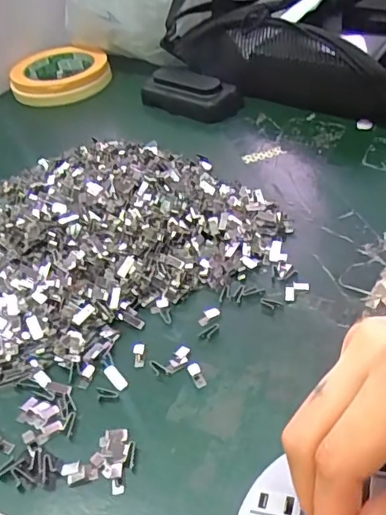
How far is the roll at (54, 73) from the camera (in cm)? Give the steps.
Endpoints: (9, 86), (110, 66)
Actual span: about 12.1 cm
Span in the image = sqrt((110 - 9)^2 + (86 - 66)^2) = 103 px
Focal length: about 540 px
Distance from the camera = focal length * actual span / span in the image = 540 * 12.1 / 103 = 63.4 cm
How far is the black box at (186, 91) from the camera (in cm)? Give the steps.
Endpoints: (147, 79), (238, 111)
Actual span: about 9.6 cm
Span in the image = sqrt((238 - 147)^2 + (111 - 79)^2) = 96 px
Distance from the camera = focal length * actual span / span in the image = 540 * 9.6 / 96 = 54.0 cm
